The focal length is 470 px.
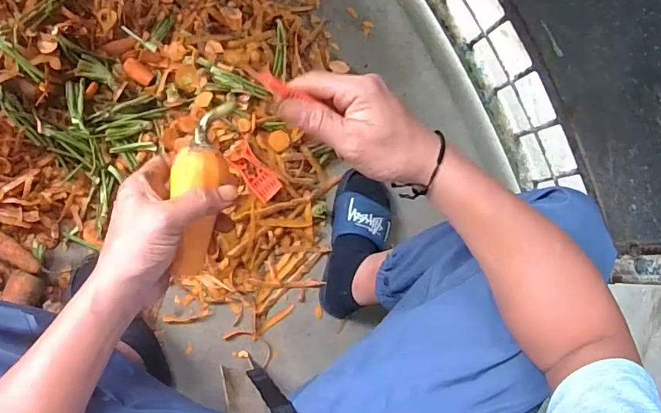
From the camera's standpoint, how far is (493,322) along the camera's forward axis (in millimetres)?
443

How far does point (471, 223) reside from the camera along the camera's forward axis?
0.381m

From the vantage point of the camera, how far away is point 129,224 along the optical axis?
1.066 ft

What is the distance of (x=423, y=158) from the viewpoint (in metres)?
0.361

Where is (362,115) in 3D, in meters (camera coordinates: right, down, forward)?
(0.026, -0.068, 0.356)

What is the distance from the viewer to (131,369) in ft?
1.578

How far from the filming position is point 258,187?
30.37 inches

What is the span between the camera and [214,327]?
791 mm

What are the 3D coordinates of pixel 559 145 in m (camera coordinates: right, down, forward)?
(0.566, -0.130, 1.043)

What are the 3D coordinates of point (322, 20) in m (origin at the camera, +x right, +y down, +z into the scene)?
(-0.004, -0.361, 0.882)

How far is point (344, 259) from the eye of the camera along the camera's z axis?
0.792 meters

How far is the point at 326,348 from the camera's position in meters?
0.852
